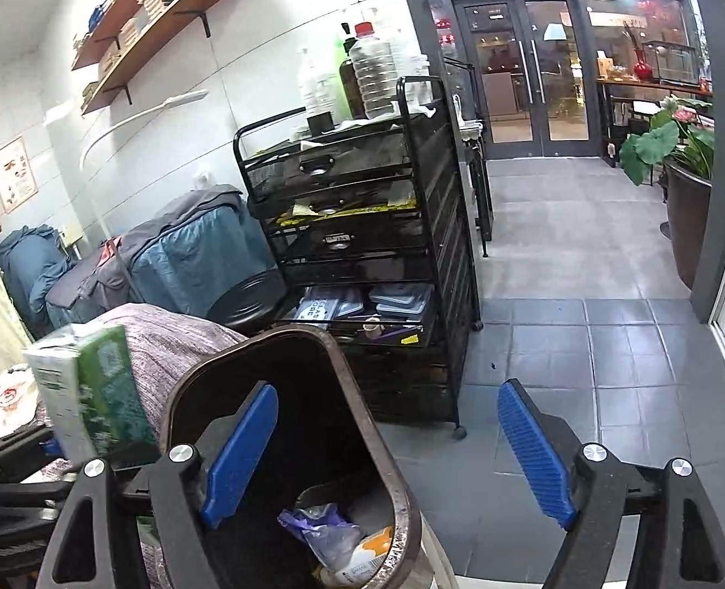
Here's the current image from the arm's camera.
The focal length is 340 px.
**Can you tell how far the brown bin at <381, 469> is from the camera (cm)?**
20.5 centimeters

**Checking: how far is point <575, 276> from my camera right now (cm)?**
138.9 centimeters

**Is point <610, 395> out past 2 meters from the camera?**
no

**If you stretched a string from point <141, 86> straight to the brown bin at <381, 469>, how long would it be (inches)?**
71.2 inches

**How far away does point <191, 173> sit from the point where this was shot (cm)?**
132.2 centimeters

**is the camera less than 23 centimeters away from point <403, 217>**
no

